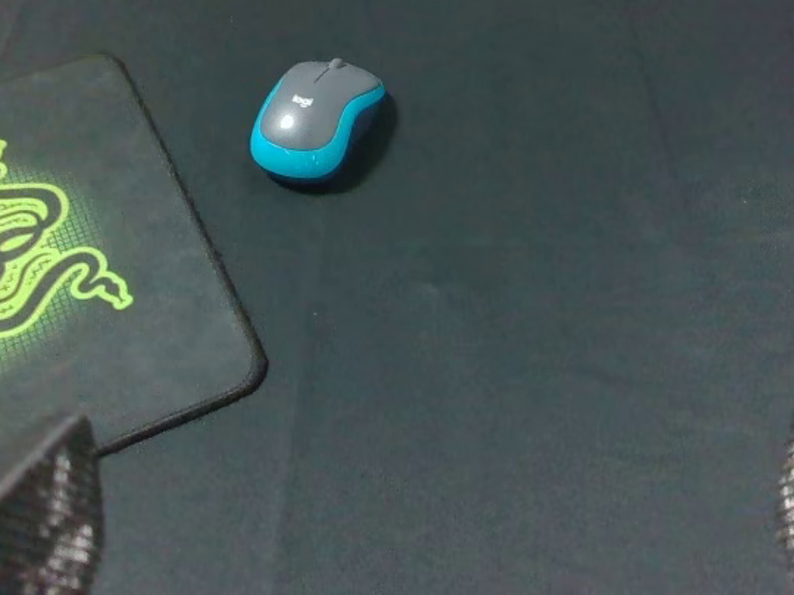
Q1. What's the along-axis gap between the gripper tips and the mouse?
A) 2 inches B) 8 inches C) 4 inches D) 15 inches
A1. D

Q2. can u tell if the mouse is left or right of gripper
A) left B) right
A2. A

